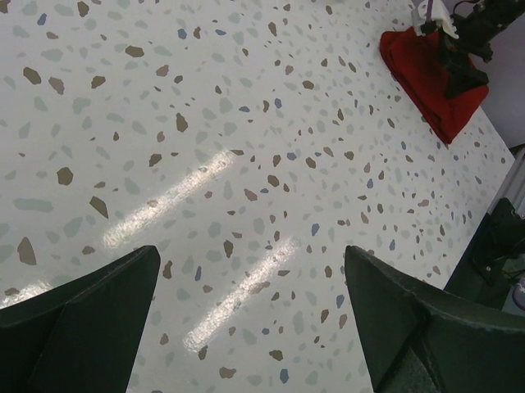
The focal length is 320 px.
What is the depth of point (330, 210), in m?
0.461
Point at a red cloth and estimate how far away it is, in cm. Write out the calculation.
Position in the image: (408, 55)
Opposite edges: (390, 32), (468, 118)
Size in pixels = √((468 − 390)² + (118 − 32)²) = 116 px
Actual size ≈ 23.6 cm
Distance from the camera = focal length × actual size / size in pixels = 320 × 23.6 / 116 = 65.1 cm
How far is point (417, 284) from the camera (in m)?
0.096
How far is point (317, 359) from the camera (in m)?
0.400
